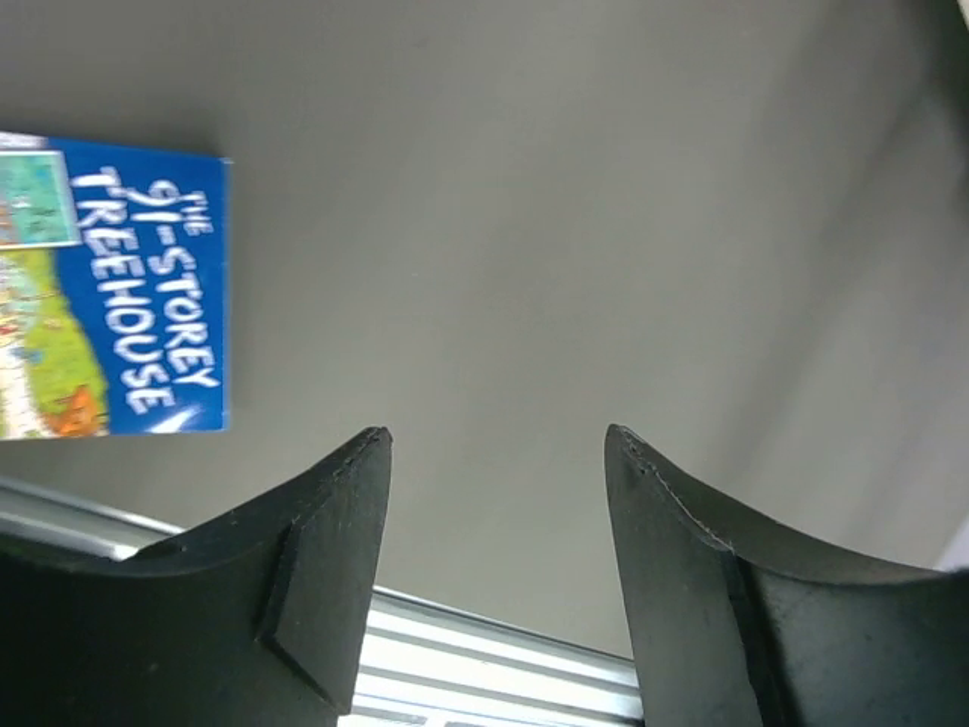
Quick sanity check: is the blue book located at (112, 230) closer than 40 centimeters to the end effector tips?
Yes.
